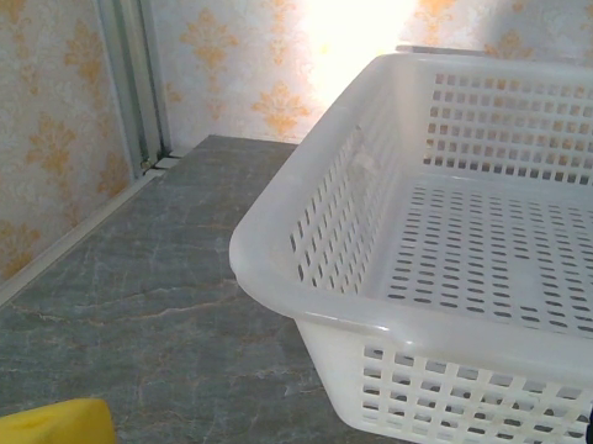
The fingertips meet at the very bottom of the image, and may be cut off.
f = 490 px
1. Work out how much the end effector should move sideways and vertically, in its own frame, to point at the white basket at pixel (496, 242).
Move the gripper 0.108 metres right and 0.081 metres down.
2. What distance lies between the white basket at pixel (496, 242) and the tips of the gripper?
0.283 metres from the fingertips.
